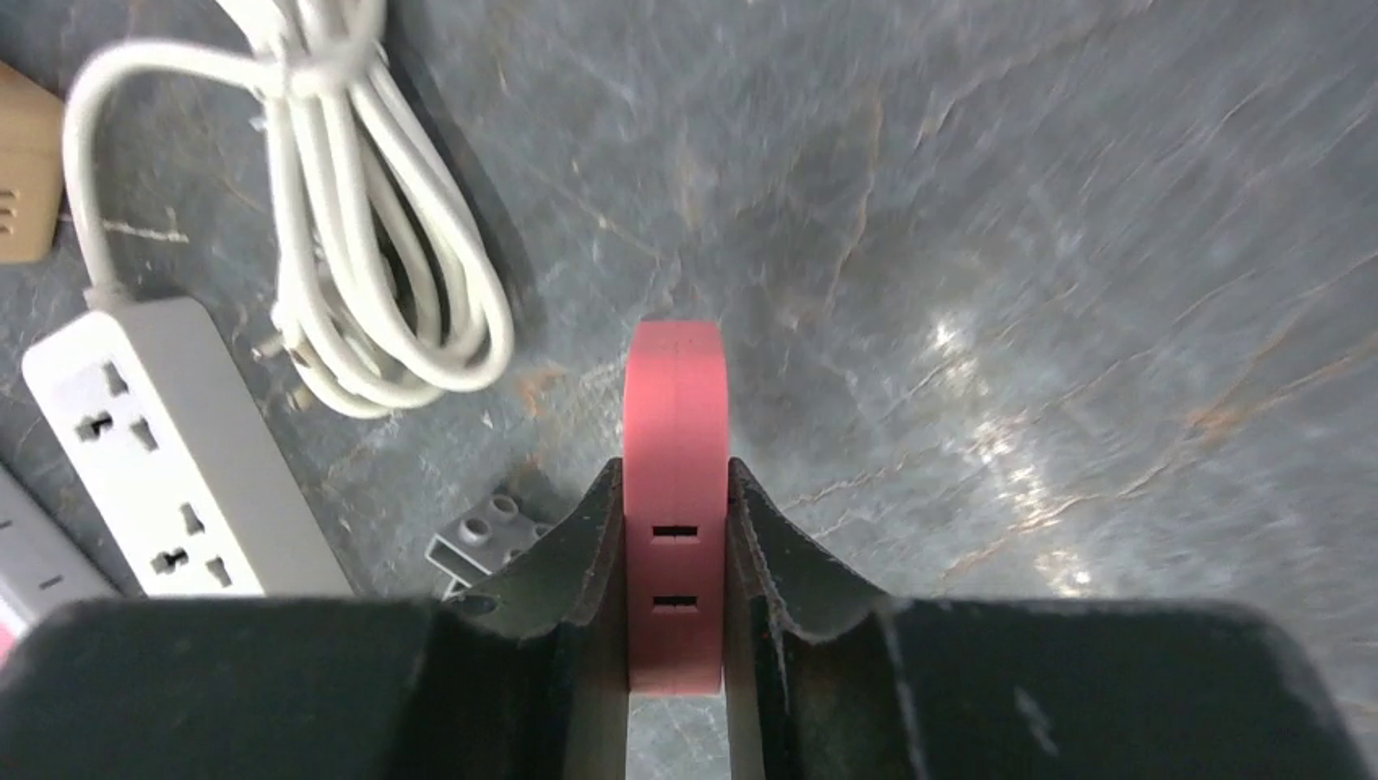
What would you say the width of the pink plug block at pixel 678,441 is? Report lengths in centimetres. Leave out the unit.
1.6

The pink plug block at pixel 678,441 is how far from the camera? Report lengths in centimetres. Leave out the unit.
11.1

